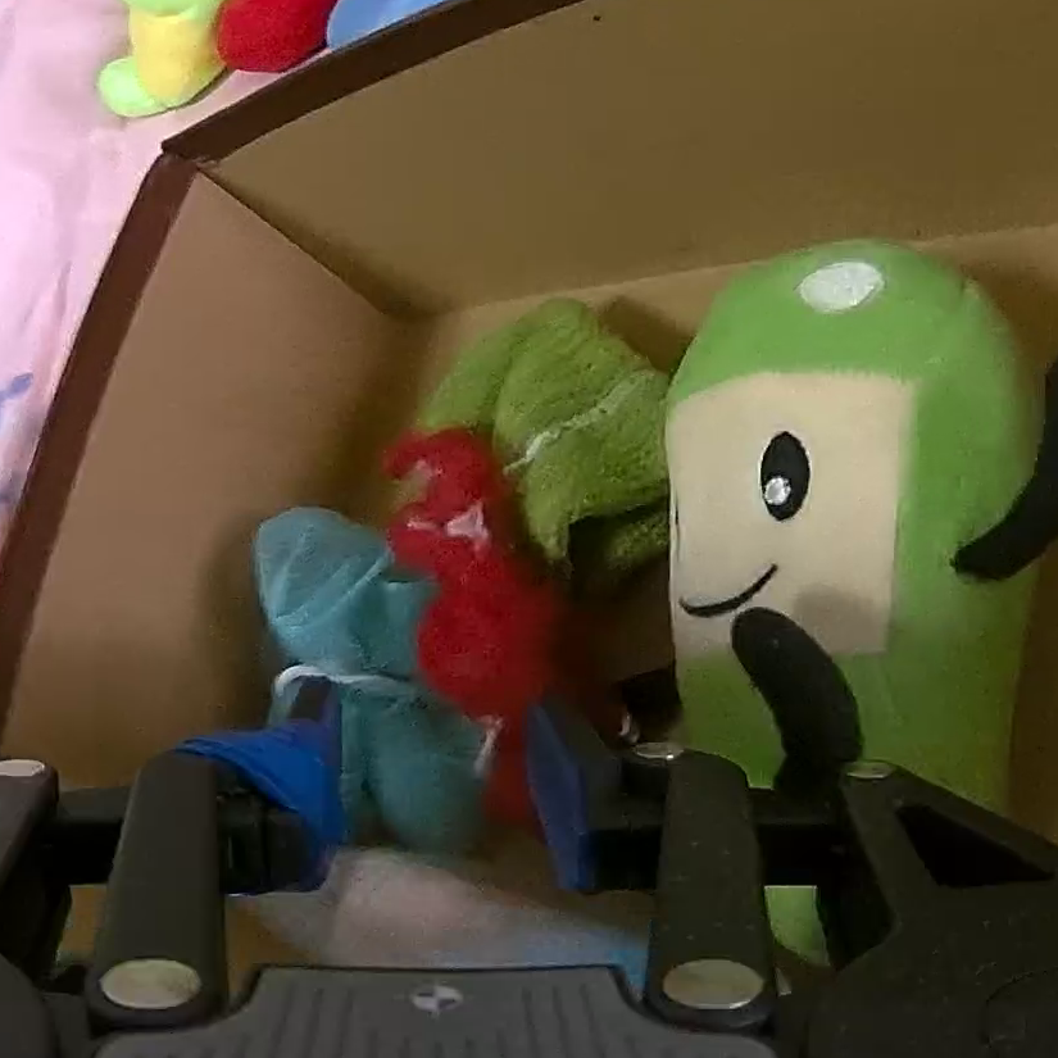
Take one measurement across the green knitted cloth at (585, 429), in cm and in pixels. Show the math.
True size: about 4.7 cm
Endpoints: (516, 496), (654, 363)
Size in pixels = sqrt((654 - 516)^2 + (496 - 363)^2) = 192 px
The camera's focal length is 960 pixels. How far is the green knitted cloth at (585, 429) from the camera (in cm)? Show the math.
Depth = focal length * true size / size in pixels = 960 * 4.7 / 192 = 23.5 cm
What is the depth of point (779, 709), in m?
0.120
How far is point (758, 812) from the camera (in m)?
0.086
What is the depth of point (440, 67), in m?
0.208
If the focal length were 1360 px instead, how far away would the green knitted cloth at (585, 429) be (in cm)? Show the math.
Depth = focal length * true size / size in pixels = 1360 * 4.7 / 192 = 33.3 cm
